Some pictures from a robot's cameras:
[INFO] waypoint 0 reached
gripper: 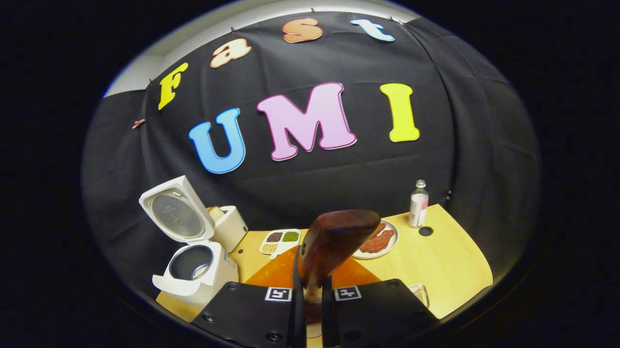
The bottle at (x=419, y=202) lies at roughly 408 millimeters from the camera.
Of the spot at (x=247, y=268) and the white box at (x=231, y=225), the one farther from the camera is the white box at (x=231, y=225).
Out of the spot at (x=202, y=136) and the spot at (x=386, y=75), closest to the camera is the spot at (x=386, y=75).
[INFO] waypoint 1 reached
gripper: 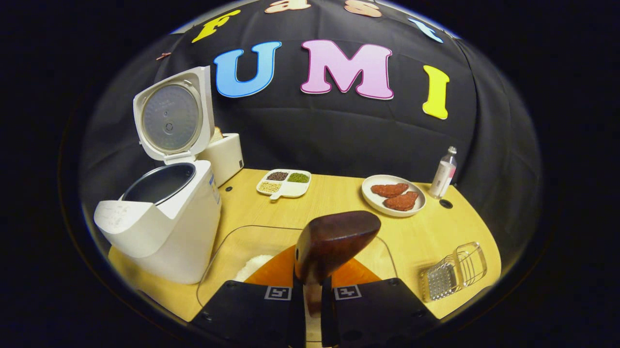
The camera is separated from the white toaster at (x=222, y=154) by 448 millimeters.
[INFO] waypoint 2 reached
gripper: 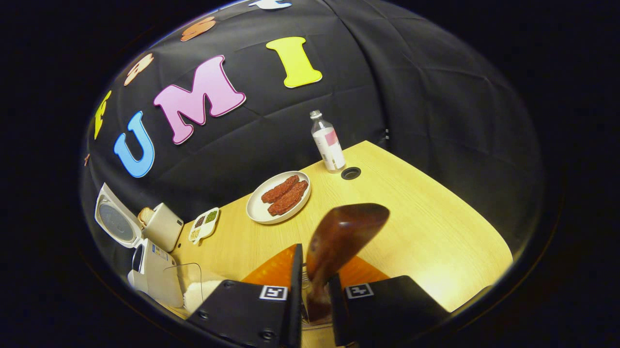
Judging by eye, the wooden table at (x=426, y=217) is 206 millimeters from the camera.
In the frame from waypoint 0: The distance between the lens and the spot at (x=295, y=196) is 705 millimeters.
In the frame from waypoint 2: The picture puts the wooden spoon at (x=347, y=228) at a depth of 61 millimeters.
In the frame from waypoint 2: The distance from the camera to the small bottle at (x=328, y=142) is 377 millimeters.
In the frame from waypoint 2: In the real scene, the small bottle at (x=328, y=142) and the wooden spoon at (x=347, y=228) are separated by 341 millimeters, point to point.
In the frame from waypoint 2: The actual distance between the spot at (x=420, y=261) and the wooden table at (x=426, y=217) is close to 91 millimeters.
